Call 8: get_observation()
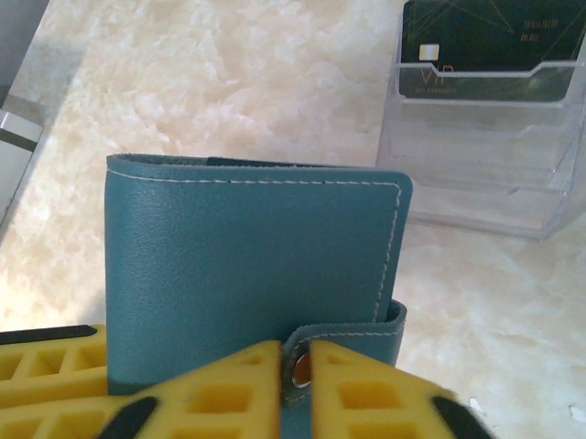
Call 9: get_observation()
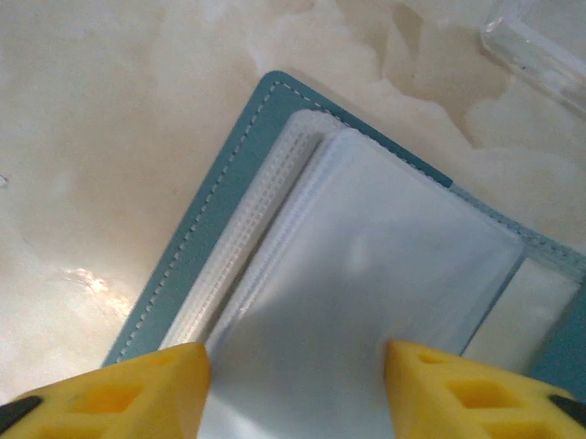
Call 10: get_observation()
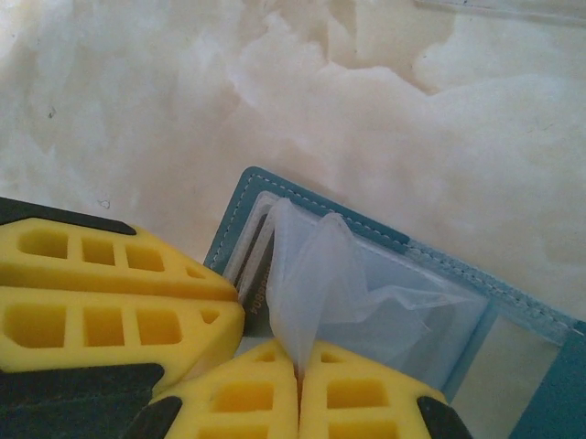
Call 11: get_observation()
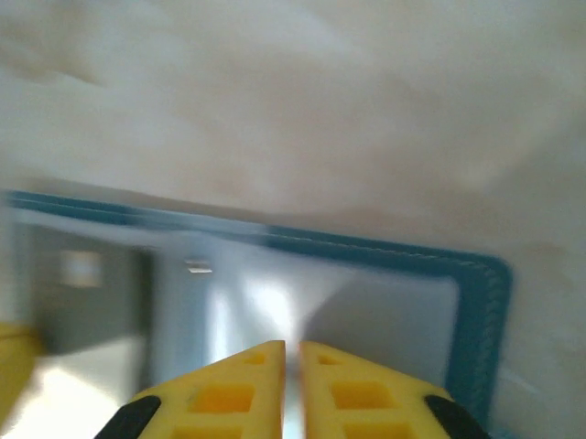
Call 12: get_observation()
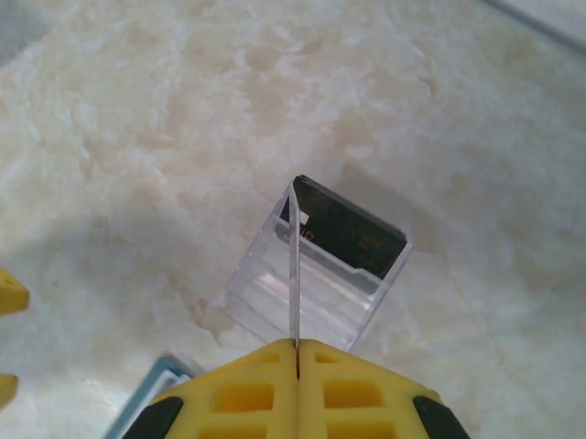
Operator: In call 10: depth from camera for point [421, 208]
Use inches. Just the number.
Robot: 4.1
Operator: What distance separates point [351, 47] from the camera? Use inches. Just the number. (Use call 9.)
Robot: 3.9
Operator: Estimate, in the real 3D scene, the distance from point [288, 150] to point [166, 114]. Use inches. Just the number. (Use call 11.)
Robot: 1.6
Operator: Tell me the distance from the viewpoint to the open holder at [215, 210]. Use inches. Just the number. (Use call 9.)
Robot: 4.0
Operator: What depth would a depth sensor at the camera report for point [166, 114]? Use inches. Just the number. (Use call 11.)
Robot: 4.1
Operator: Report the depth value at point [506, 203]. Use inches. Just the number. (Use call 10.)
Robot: 3.8
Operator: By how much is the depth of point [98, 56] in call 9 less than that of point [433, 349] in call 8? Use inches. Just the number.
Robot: 5.4
